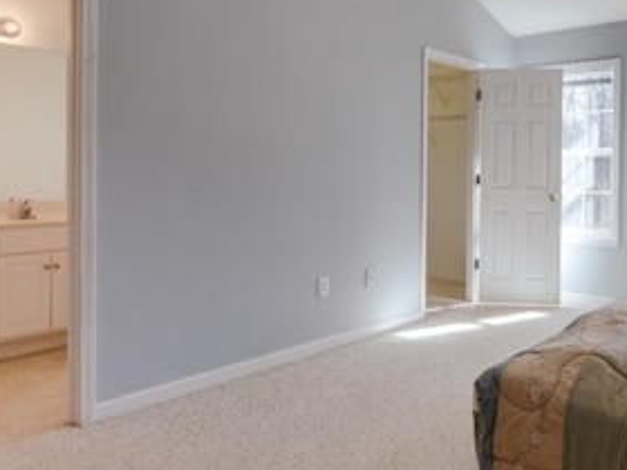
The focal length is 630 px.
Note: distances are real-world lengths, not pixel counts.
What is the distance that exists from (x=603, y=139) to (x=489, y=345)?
2150 millimetres

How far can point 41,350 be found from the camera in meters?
4.72

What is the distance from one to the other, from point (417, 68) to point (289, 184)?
146 cm

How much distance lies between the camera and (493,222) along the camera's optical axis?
5.16 m

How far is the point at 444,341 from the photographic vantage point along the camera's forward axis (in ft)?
13.7

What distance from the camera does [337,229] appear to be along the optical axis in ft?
13.6

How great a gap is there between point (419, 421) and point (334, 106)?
204 cm

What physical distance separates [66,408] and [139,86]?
1.60 meters

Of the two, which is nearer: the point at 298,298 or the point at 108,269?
the point at 108,269

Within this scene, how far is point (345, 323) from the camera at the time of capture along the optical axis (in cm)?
425

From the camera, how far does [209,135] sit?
3476mm

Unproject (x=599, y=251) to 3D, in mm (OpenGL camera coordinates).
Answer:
(2387, -156, -4869)

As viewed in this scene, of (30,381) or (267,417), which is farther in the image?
(30,381)

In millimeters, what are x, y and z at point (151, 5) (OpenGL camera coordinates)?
(-741, 1121, -3227)

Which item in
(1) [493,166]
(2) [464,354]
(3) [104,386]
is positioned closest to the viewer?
(3) [104,386]

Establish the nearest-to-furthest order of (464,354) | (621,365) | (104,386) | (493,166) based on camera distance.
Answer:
(621,365) < (104,386) < (464,354) < (493,166)

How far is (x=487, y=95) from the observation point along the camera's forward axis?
16.6 feet

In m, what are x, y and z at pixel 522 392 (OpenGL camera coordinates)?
(0.70, -0.53, -2.03)

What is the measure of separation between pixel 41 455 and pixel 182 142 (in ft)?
4.82

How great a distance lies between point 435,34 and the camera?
4628 mm

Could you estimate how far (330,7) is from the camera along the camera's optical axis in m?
3.94

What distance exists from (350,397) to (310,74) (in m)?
1.90

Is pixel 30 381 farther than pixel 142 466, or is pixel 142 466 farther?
pixel 30 381
